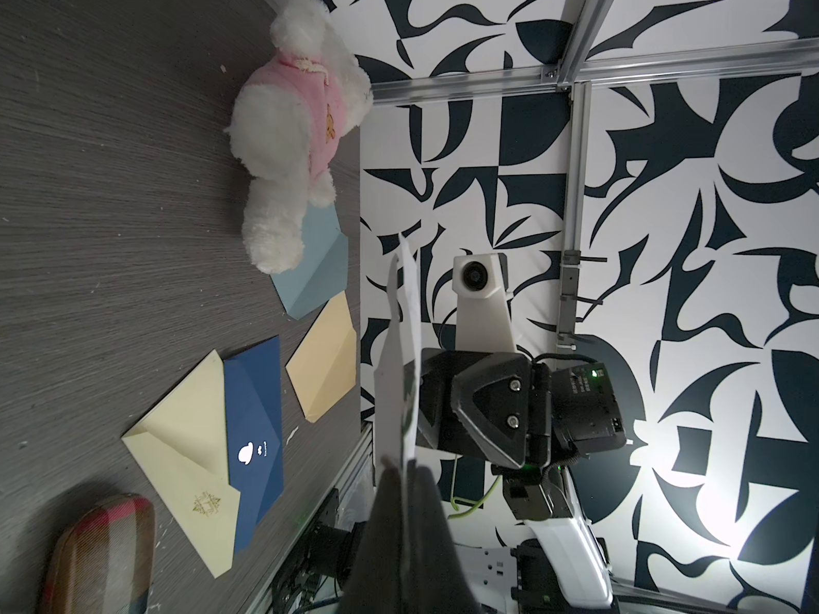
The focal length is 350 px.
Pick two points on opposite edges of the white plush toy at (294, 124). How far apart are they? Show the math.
Real size ≈ 27.9 cm
Endpoints: (245, 250), (333, 26)
Size in pixels = √((333 − 245)² + (250 − 26)²) = 241 px
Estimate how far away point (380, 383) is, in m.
0.104
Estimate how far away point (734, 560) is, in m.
0.704
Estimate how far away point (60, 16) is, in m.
0.229
